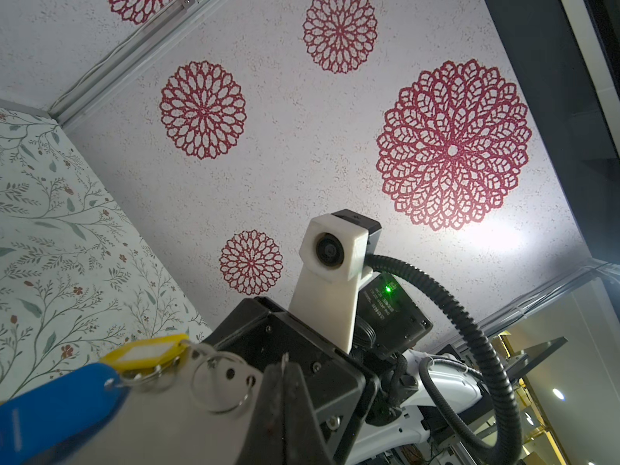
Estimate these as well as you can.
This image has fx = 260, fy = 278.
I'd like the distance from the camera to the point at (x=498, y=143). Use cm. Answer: 70.4
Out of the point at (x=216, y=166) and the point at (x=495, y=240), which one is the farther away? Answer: point at (x=495, y=240)
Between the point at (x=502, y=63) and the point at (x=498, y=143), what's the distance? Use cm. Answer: 17.0
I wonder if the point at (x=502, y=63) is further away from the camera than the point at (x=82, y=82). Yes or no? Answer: Yes.
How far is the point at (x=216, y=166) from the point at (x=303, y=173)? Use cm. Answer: 21.9
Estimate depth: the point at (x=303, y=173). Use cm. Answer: 66.3
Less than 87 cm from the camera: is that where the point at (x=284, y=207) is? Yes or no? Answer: Yes.
